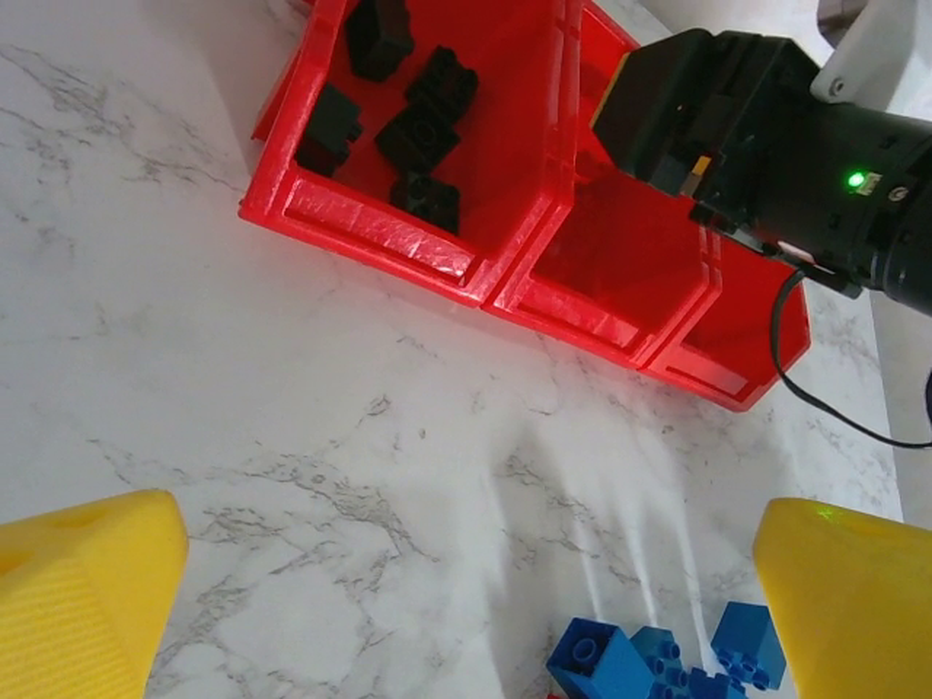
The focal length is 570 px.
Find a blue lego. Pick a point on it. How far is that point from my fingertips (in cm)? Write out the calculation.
Where the fingertips would meet: pixel (469, 524), depth ~ 9.5 cm
Blue lego: pixel (593, 663), depth ~ 28.3 cm
Ahead = object depth - fingertip depth = 28.3 - 9.5 = 18.8 cm
Right of the fingertips ~ 6.4 cm
Down from the fingertips ~ 12.9 cm
Straight-line distance = sqrt(ahead**2 + right**2 + down**2) = sqrt(18.8**2 + 6.4**2 + 12.9**2) = 23.7 cm
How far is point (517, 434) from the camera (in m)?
0.318
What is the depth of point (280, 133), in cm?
21.0
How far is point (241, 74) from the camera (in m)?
0.267
